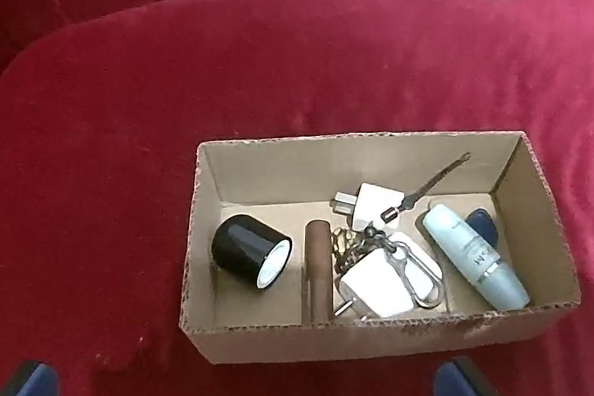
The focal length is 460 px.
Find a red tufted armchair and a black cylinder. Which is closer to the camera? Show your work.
Red tufted armchair: at (176, 77), depth ≈ 40.8 cm
Black cylinder: at (246, 250), depth ≈ 27.3 cm
Depths: 27.3 < 40.8
Answer: black cylinder
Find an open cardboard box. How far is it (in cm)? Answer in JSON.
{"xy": [369, 339], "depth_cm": 22.8}
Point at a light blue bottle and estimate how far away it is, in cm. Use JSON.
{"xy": [473, 254], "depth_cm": 25.7}
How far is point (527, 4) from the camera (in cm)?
40.0
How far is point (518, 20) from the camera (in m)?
0.39
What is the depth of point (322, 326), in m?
0.21
